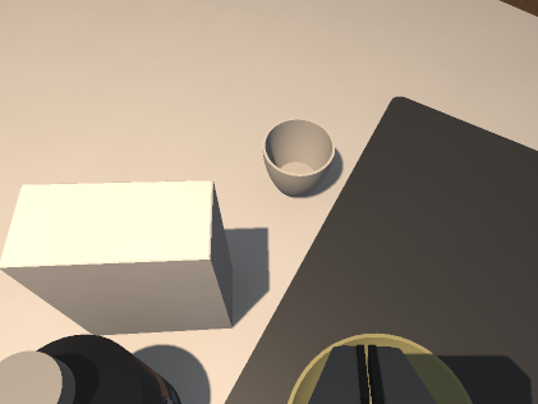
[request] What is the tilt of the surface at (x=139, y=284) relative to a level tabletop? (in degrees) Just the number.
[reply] 90
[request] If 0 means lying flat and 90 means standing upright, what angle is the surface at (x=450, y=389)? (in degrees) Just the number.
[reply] 63
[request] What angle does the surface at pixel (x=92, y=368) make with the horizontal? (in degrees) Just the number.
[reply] 57
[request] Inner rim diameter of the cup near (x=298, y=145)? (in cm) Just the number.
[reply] 5.4
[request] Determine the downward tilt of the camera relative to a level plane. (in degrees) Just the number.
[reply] 60
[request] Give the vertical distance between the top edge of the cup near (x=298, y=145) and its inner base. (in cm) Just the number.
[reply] 4.7
